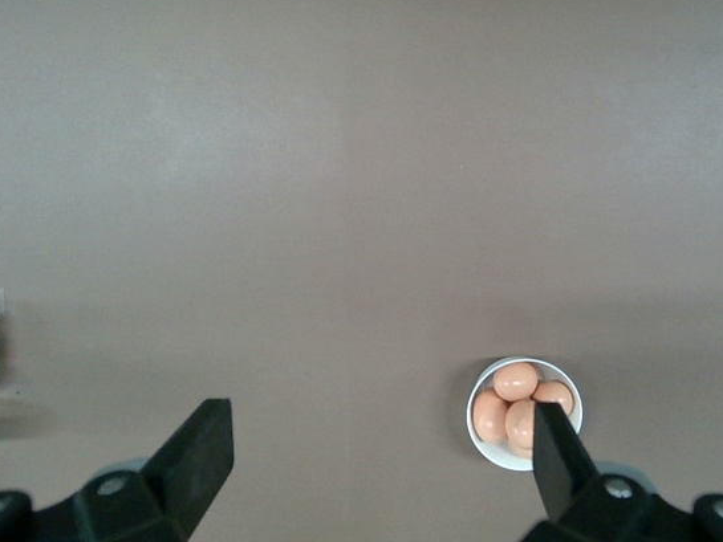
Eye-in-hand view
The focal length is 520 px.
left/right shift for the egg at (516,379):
right 11.1 centimeters
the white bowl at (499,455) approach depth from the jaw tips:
34.0 centimeters
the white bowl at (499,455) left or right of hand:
right
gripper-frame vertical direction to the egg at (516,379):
down
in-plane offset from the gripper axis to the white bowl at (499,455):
right 9.5 centimeters, down 21.8 centimeters
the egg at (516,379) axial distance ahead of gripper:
34.0 centimeters
